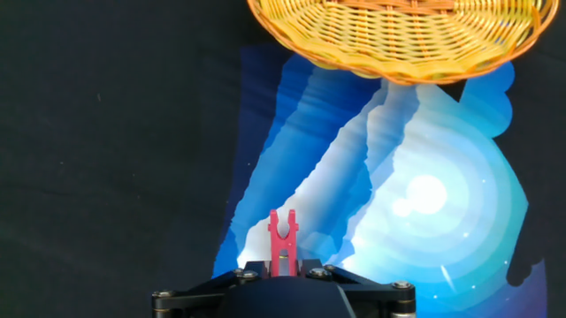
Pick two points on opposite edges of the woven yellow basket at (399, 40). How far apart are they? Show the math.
Real size: about 17.0 cm
Edges: (279, 42), (535, 42)
Size in pixels = 535 - 279 = 256 px
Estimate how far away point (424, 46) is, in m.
0.301
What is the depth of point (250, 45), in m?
0.311
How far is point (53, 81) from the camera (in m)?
0.305
